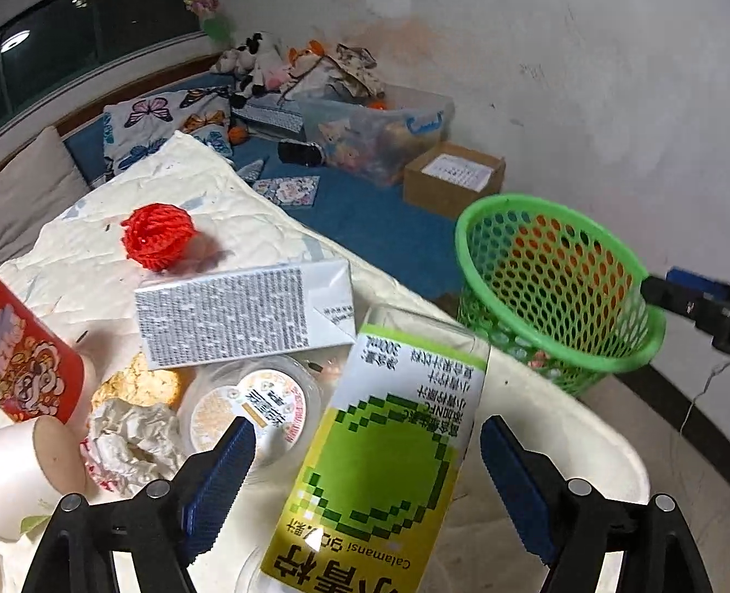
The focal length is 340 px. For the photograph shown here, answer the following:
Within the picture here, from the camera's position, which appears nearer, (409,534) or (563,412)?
(409,534)

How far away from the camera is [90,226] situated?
0.324 m

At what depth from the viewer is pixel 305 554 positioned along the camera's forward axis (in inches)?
3.15

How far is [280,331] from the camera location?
0.496ft

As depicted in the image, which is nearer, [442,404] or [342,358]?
[442,404]

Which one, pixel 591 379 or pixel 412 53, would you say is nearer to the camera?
pixel 591 379

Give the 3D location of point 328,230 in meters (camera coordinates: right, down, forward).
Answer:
(-0.087, -0.158, 0.795)

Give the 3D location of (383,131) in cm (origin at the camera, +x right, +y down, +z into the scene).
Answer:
(4.9, -44.3, 82.3)

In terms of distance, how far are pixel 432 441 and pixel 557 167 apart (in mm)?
930

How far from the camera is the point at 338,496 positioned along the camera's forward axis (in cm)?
9.1

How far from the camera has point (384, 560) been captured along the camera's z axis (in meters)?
0.079

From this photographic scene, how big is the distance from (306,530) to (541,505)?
6.9cm

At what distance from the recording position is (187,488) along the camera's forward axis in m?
0.066

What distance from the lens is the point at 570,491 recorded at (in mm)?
61

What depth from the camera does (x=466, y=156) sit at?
3.101 feet

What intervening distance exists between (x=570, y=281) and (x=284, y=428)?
46.5cm

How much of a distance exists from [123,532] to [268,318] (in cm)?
11.0

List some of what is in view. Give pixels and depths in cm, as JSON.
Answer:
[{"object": "plastic bottle", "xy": [383, 484], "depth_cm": 9.3}, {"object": "white quilt", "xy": [268, 216], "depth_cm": 30.5}]
